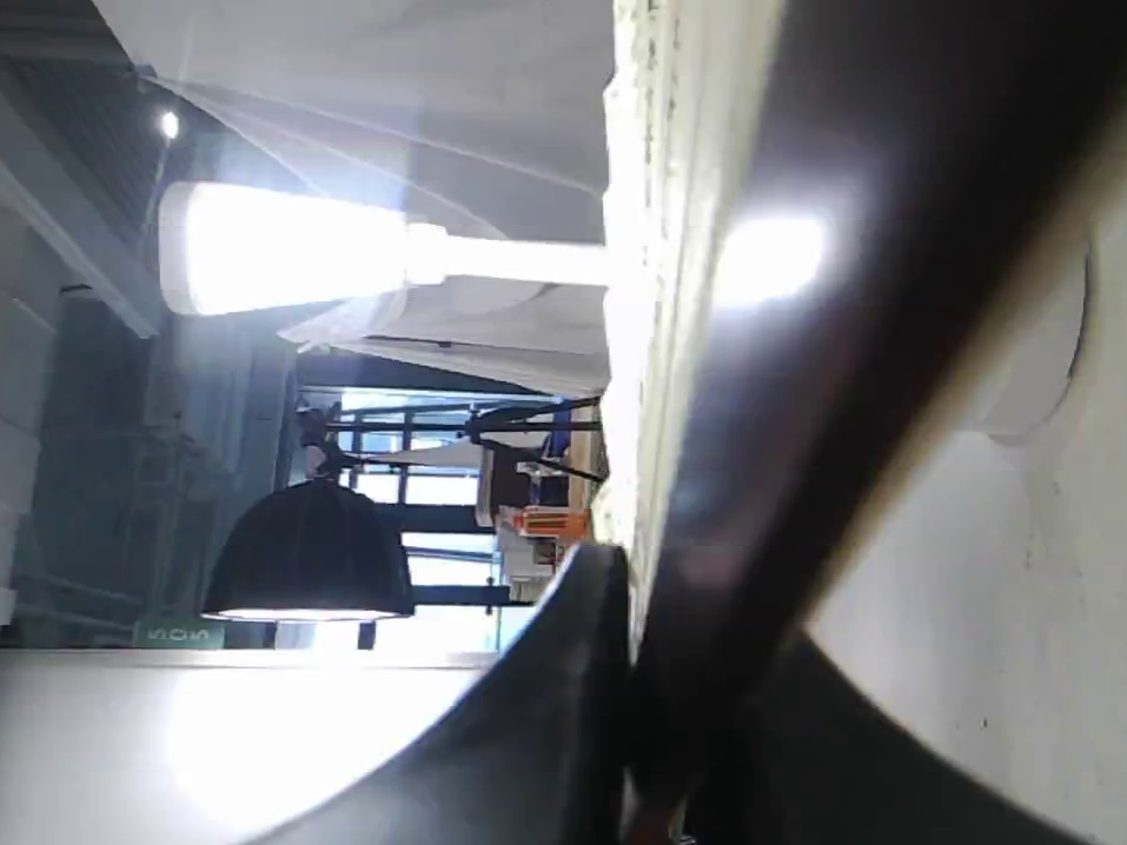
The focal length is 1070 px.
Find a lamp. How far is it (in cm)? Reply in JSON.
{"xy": [312, 566], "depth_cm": 413.5}
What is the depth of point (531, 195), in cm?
242.6
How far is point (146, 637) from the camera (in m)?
5.078
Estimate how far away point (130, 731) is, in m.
4.258
